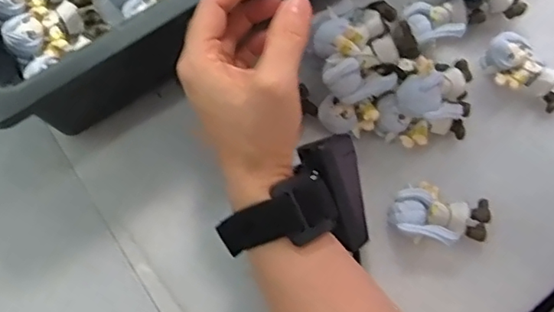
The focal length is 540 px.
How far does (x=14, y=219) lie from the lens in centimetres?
37.8

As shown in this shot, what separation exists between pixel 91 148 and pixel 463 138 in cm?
26.3

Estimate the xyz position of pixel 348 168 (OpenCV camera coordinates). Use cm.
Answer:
(4.4, 0.8, 33.4)

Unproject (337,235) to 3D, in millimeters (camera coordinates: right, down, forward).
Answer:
(37, 49, 331)

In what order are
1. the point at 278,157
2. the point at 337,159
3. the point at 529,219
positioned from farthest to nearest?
the point at 529,219 → the point at 337,159 → the point at 278,157

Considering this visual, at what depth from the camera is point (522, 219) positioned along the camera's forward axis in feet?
1.187

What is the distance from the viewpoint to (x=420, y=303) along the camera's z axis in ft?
1.143

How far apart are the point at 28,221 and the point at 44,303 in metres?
0.060

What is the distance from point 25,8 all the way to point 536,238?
0.380m

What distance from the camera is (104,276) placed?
0.364 m

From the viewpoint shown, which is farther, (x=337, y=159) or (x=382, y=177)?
(x=382, y=177)

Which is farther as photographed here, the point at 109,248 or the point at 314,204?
the point at 109,248

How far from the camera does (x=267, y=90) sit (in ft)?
0.855

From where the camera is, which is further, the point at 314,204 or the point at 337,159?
the point at 337,159

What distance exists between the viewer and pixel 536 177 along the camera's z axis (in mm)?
367

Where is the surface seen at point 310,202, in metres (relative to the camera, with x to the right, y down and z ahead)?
(0.018, 0.025, 0.290)

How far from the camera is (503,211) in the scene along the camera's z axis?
14.34 inches

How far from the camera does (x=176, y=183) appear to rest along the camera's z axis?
0.374 m

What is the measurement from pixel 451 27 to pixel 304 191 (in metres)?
0.176

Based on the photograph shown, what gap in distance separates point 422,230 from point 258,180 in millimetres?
119

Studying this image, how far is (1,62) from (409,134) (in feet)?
0.920

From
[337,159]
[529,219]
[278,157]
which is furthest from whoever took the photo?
[529,219]

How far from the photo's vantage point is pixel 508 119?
0.375m
